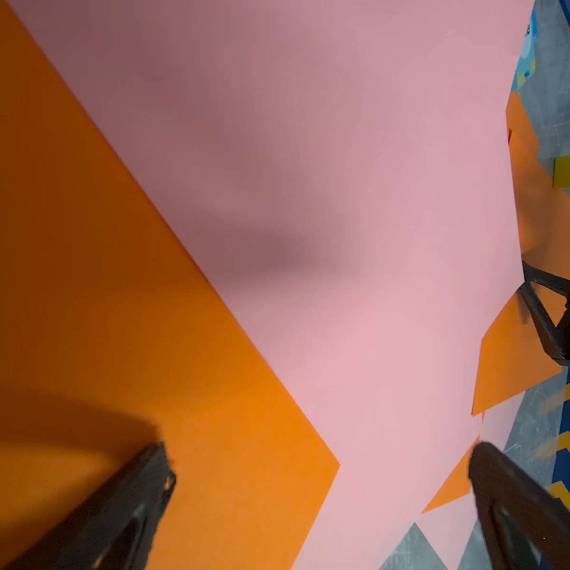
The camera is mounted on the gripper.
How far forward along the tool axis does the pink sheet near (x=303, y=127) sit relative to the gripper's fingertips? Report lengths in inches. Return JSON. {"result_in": 2.5}
